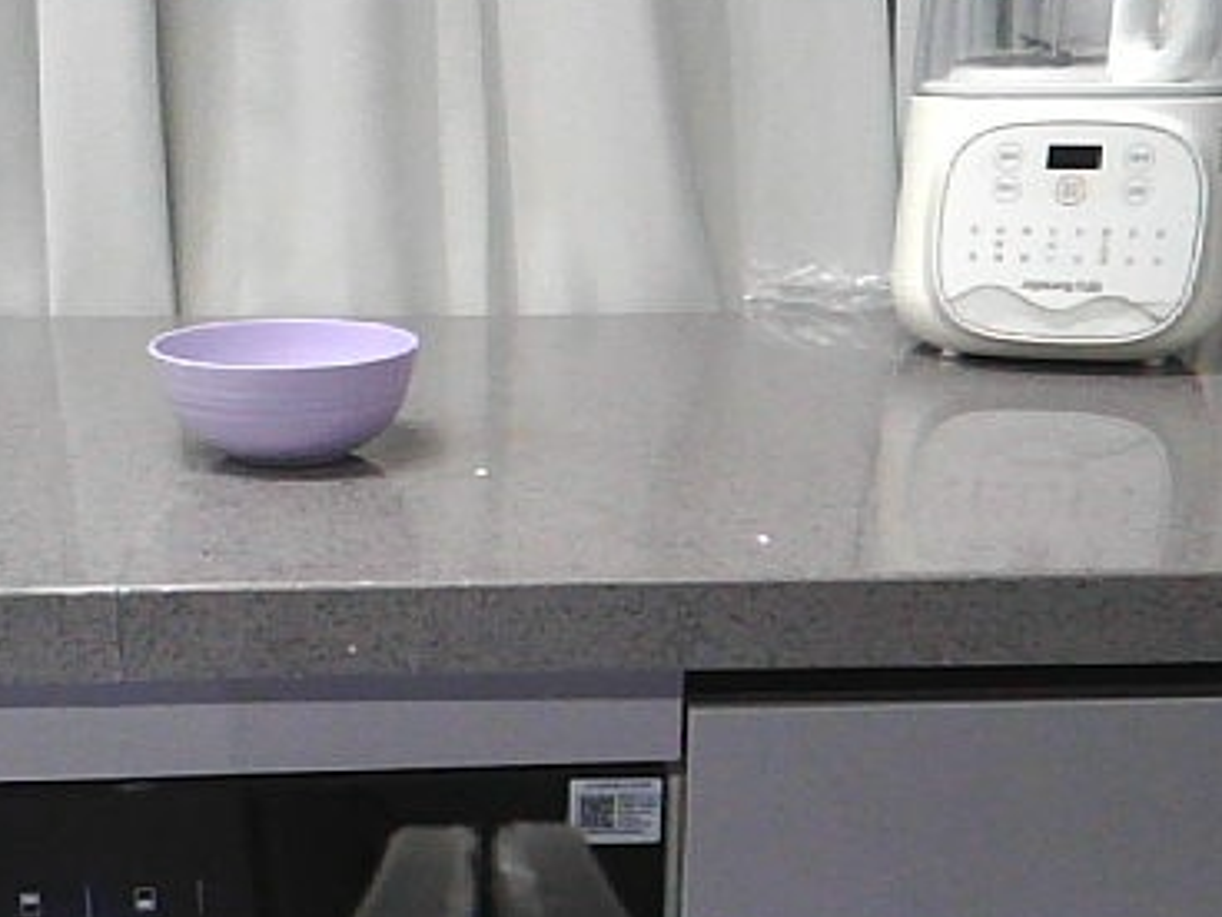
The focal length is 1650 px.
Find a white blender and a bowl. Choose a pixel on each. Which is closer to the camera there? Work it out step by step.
White blender: pixel (1094, 14), depth ~ 104.4 cm
Bowl: pixel (280, 390), depth ~ 76.6 cm
Compare the depths: 76.6 < 104.4
Closer: bowl
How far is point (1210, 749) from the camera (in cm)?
70.0
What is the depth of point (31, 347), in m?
1.131
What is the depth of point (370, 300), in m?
1.259
